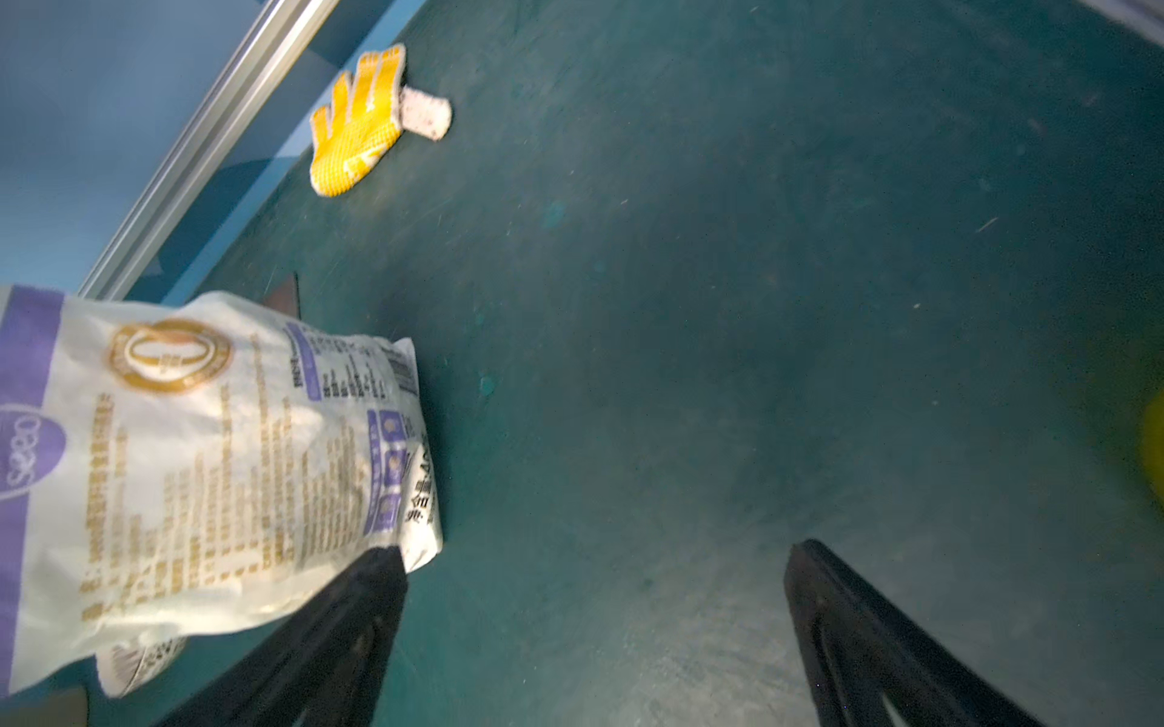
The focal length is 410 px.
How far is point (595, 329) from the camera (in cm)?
24.9
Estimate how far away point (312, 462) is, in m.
0.21
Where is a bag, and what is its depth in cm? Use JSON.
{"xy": [216, 458], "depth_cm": 18.4}
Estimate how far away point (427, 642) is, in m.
0.27
